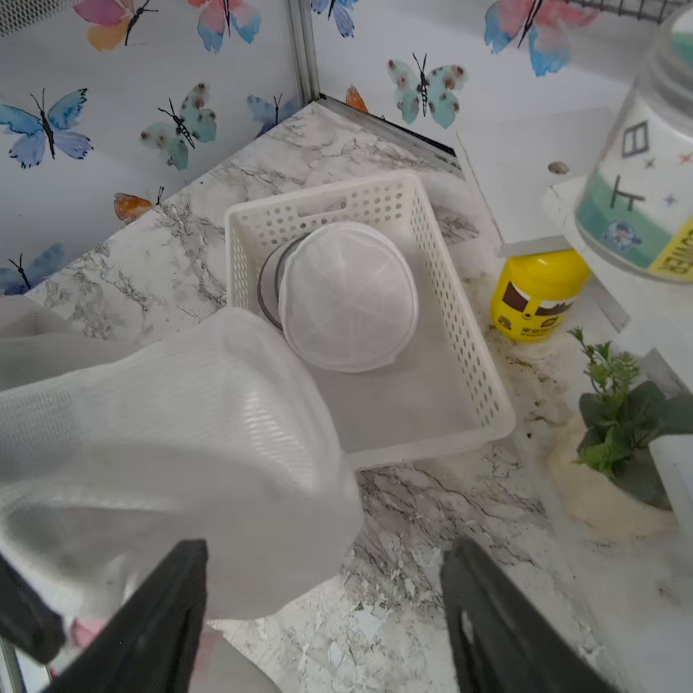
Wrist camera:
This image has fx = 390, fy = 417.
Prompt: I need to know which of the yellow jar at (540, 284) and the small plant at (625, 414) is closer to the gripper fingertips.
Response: Closer one's the small plant.

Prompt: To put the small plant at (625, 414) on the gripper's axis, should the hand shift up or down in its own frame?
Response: To aim directly at the small plant at (625, 414), the end effector must shift, in its own frame, down.

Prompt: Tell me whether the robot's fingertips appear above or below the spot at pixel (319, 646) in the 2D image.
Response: In the 2D image, the robot's fingertips are above the spot at pixel (319, 646).

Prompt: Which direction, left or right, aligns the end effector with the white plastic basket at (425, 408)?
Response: I'm going with right.

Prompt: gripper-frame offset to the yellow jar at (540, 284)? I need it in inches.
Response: In the gripper's own frame, the offset from the fingertips to the yellow jar at (540, 284) is 8.0 inches right, 1.0 inches down and 10.9 inches forward.

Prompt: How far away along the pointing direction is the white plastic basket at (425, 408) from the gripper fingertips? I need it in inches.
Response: The white plastic basket at (425, 408) is 11.2 inches ahead.

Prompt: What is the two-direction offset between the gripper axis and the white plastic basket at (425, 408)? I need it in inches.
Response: In the tool frame, pointing the fingers straight at the white plastic basket at (425, 408) calls for a shift of 4.6 inches right and 6.2 inches down.

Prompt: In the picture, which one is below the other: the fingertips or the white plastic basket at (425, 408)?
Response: The fingertips appear below the white plastic basket at (425, 408) in the picture.

